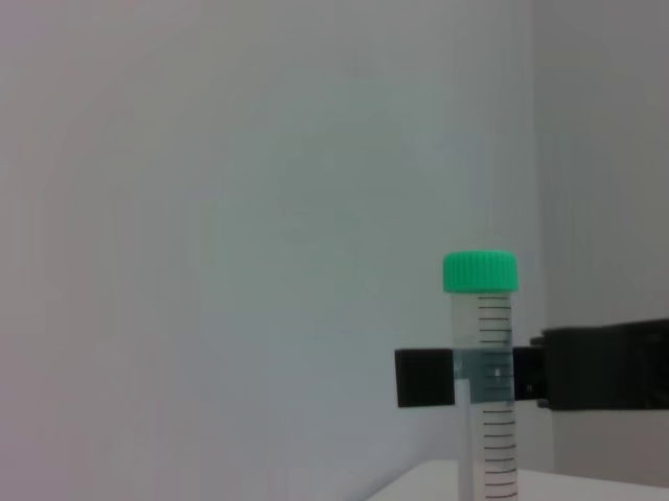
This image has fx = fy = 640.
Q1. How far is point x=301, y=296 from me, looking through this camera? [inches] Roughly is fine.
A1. 23

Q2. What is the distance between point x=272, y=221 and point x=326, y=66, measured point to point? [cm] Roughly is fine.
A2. 18

